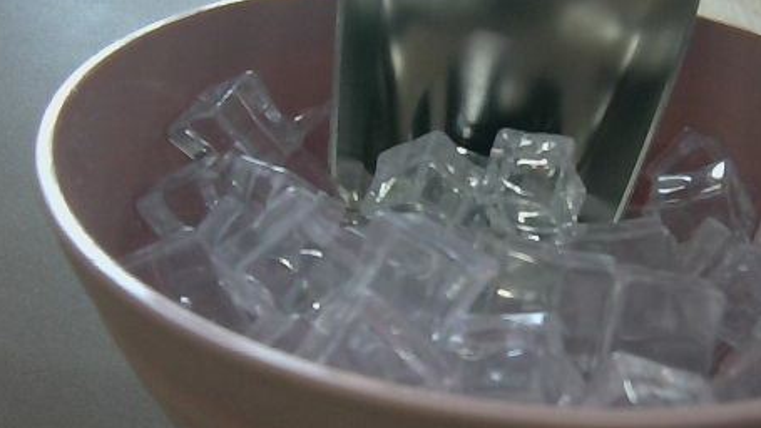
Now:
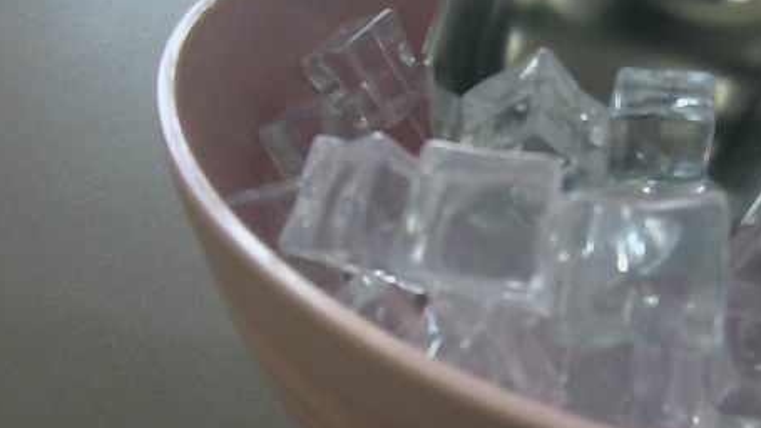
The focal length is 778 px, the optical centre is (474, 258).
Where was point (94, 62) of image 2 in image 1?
[20, 125]
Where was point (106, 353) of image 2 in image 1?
[9, 388]
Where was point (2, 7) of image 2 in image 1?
out of view
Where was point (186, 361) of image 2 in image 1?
[87, 393]
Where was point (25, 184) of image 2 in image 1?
out of view
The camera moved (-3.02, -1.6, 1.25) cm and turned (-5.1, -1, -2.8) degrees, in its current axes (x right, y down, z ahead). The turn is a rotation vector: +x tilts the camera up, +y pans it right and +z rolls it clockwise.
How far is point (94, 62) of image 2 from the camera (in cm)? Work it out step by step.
Same point in image 1: (20, 125)
Lens distortion: small
With the camera's turn undone = (20, 125) rotated by (5.1, 1, 2.8) degrees = (38, 32)
Shift in x = 38 - 94 = -56 px
Pixels from centre = 38 - 474 = -436 px
Depth = (focal length · move right - pixels from centre · move ahead) / shift = (778 · (-3.02) - (-436) · 1.25) / (-56) = (-2349.56 - (-545)) / (-56) = -1804.56 / (-56) = 32.2 cm
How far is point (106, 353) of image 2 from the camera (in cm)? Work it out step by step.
Same point in image 1: (9, 388)
Lens distortion: small
With the camera's turn undone = (9, 388) rotated by (5.1, 1, 2.8) degrees = (28, 295)
Shift in x = 28 - 106 = -78 px
Pixels from centre = 28 - 474 = -446 px
Depth = (focal length · move right - pixels from centre · move ahead) / shift = (778 · (-3.02) - (-446) · 1.25) / (-78) = (-2349.56 - (-557.5)) / (-78) = -1792.06 / (-78) = 23.0 cm
